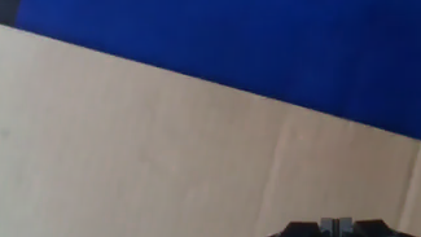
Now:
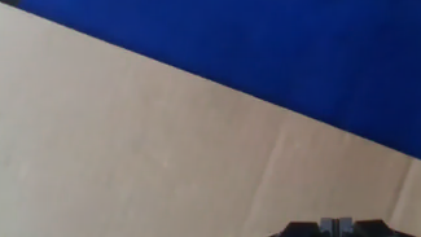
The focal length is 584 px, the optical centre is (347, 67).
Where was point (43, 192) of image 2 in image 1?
[51, 208]
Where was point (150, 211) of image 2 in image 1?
[159, 219]
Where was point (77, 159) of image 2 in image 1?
[82, 173]
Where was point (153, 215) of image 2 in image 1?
[162, 222]
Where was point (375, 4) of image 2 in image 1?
out of view
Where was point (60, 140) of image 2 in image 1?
[64, 155]
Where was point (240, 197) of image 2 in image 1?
[247, 197]
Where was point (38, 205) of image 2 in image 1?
[47, 221]
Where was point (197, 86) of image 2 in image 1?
[193, 88]
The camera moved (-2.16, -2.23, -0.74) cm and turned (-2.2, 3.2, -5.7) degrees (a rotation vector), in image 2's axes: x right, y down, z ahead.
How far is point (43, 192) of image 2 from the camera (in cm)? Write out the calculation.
Match in image 1: (51, 208)
Lens distortion: small
Corrected for the turn = (51, 208) rotated by (2.2, -3.2, 5.7) degrees = (-1, 156)
Disparity in x = -1 - 43 = -44 px
Pixels from centre = -1 - 347 = -348 px
Depth = (focal length × move right - pixels from centre × move ahead) / disparity = (584 × (-2.16) - (-348) × (-0.74)) / (-44) = (-1261.44 - 257.52) / (-44) = -1518.96 / (-44) = 34.5 cm
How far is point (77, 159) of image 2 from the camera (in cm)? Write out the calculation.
Match in image 1: (82, 173)
Lens distortion: small
Corrected for the turn = (82, 173) rotated by (2.2, -3.2, 5.7) degrees = (35, 124)
Disparity in x = 35 - 77 = -42 px
Pixels from centre = 35 - 347 = -312 px
Depth = (focal length × move right - pixels from centre × move ahead) / disparity = (584 × (-2.16) - (-312) × (-0.74)) / (-42) = (-1261.44 - 230.88) / (-42) = -1492.32 / (-42) = 35.5 cm
